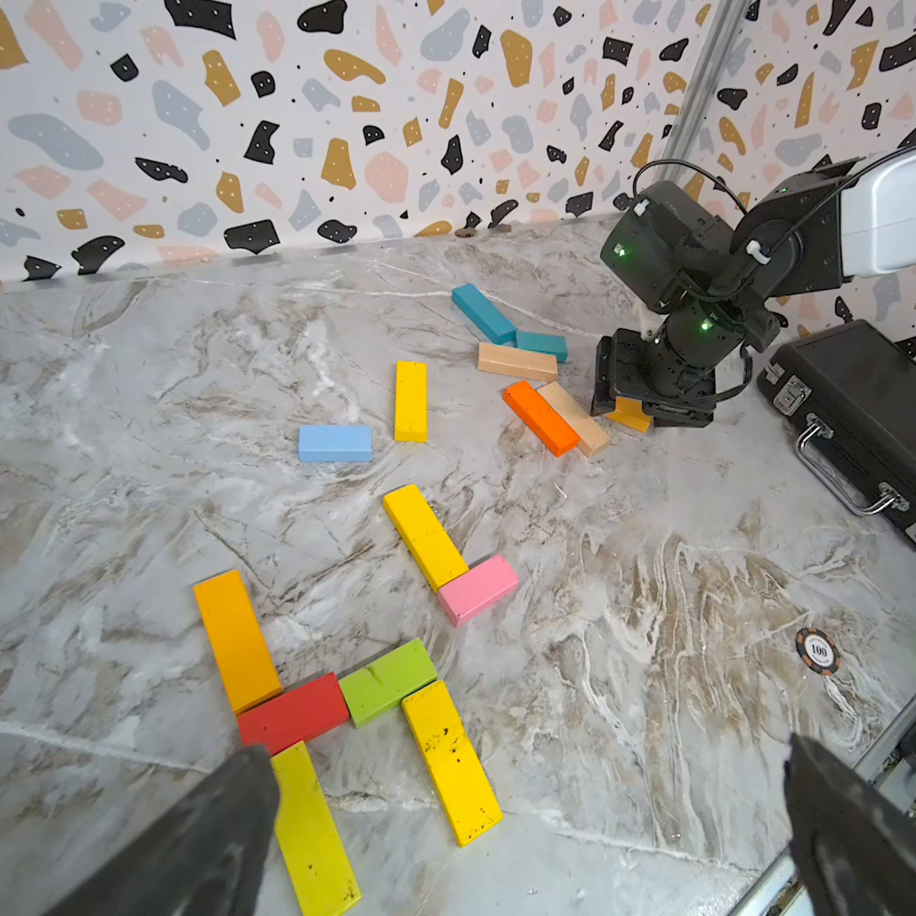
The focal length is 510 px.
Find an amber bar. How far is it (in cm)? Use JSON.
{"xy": [236, 638], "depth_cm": 34.0}
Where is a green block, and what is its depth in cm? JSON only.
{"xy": [390, 680], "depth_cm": 34.6}
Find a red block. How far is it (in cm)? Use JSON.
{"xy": [295, 711], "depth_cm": 32.3}
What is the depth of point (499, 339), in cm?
57.8
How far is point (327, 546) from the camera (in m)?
0.405
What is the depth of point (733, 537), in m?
0.505
